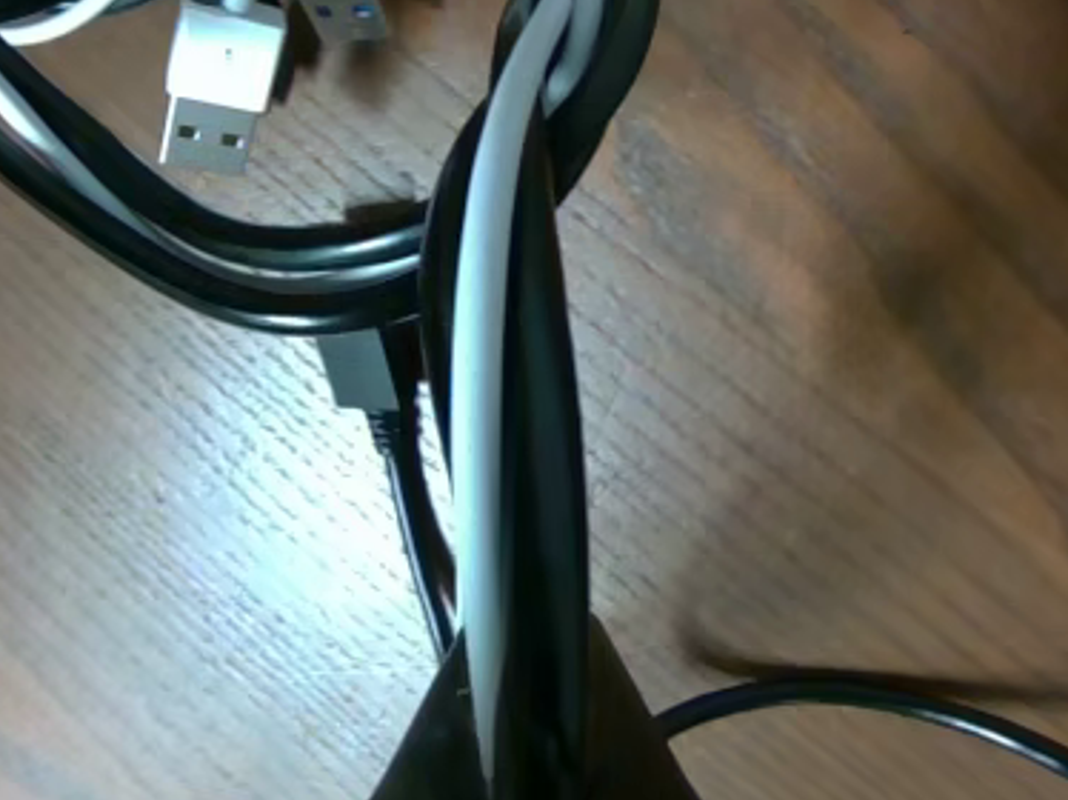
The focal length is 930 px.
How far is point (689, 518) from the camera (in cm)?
16.0
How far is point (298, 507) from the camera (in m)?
0.18
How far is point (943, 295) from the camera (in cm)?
13.8
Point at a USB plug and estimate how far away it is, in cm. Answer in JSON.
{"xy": [227, 41], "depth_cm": 12.2}
